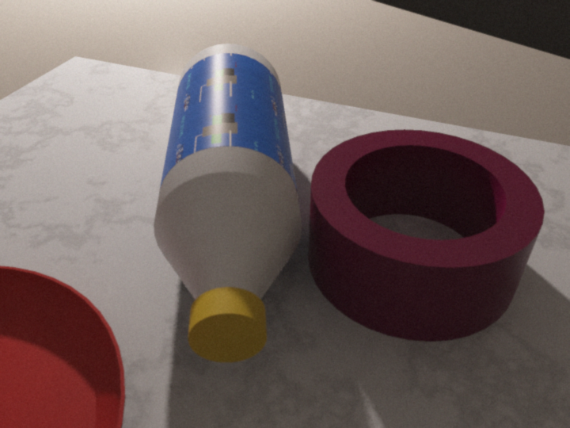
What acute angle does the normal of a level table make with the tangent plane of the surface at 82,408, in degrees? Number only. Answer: 90
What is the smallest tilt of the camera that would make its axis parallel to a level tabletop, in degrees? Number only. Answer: 39
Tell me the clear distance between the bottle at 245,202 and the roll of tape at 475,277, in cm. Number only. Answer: 0.5
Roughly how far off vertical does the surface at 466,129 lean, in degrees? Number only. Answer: 89
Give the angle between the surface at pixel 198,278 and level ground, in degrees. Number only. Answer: 58
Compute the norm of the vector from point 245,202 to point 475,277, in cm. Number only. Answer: 10.1
